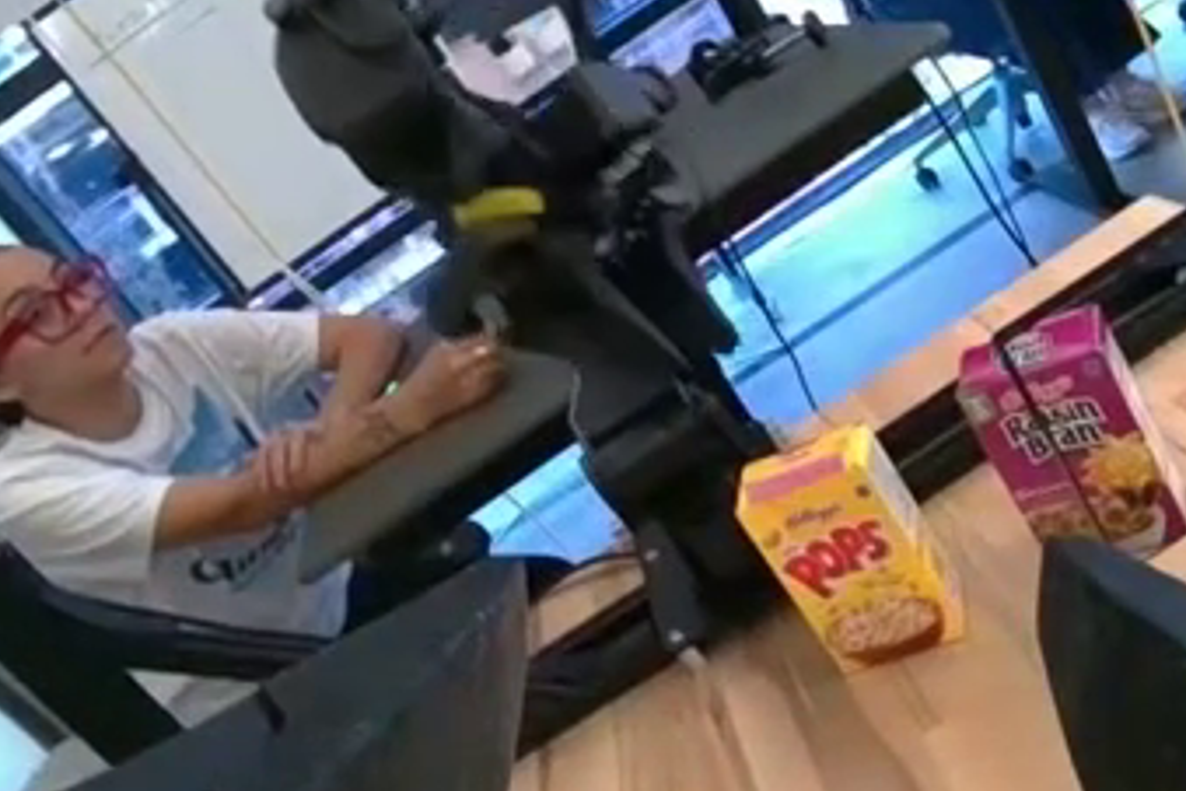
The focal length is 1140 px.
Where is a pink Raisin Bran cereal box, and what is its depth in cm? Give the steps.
Location: (1082, 460)
Endpoints: (1001, 477), (1144, 412)
Size in pixels = √((1144 − 1001)² + (477 − 412)²) = 157 px
Real size ≈ 7.7 cm
Depth = focal length × real size ÷ size in pixels = 1140 × 7.7 ÷ 157 = 55.9 cm
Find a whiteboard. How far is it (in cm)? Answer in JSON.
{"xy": [173, 36], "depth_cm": 297.8}
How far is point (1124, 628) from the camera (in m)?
0.09
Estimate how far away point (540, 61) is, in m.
1.25
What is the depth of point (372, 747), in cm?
6.9
